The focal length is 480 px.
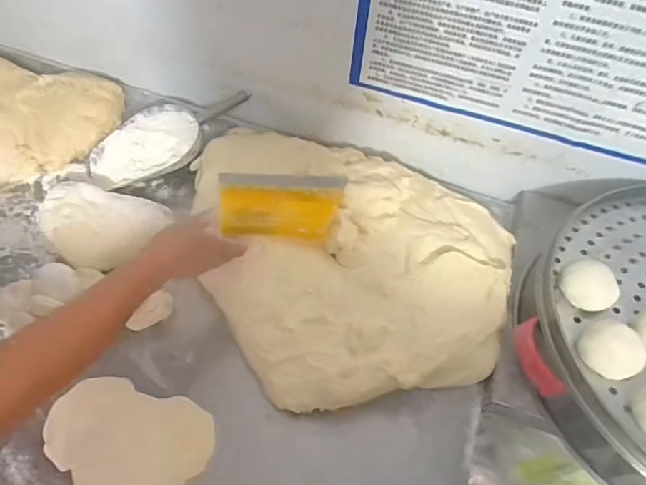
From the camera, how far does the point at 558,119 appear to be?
74.3 centimetres

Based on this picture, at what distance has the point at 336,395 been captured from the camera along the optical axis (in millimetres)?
629

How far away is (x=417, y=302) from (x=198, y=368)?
0.33 m

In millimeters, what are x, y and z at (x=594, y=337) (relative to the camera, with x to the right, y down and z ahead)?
(332, 116, 585)

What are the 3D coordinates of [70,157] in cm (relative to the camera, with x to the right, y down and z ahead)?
(-45.8, -15.3, 86.8)

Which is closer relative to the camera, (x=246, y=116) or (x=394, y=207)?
(x=394, y=207)

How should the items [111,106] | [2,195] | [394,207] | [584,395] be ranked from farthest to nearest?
[111,106]
[2,195]
[394,207]
[584,395]

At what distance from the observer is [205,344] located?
0.71 metres

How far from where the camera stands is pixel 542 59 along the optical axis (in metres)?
0.68

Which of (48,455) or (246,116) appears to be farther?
(246,116)

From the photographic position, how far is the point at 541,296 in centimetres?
63.2

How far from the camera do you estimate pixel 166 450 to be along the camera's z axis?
61.1 centimetres

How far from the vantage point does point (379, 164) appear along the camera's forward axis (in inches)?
31.48

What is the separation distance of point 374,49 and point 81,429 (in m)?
0.69

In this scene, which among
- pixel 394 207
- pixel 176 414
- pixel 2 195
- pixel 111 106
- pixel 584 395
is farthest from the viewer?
pixel 111 106

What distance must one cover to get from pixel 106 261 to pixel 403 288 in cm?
45.8

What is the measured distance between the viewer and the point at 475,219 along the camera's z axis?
763mm

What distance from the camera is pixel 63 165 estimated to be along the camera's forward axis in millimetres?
864

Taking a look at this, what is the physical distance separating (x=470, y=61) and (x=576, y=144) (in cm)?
21.8

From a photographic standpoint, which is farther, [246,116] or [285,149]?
[246,116]

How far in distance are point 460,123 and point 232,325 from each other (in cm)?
49.9

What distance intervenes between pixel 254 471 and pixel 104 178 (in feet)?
1.86

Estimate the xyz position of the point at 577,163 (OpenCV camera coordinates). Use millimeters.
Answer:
(423, -131, 797)
